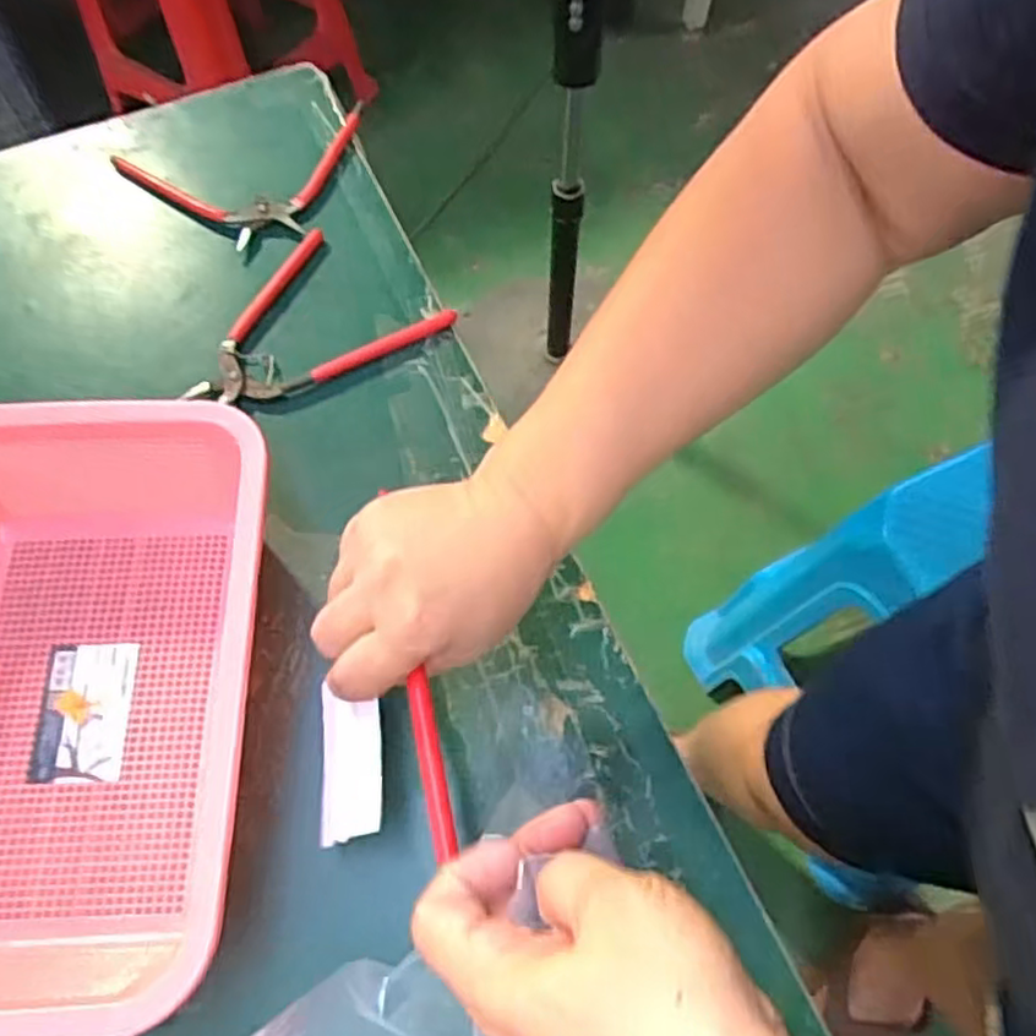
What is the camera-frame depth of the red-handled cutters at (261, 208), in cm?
55.6
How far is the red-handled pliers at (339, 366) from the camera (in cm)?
50.1
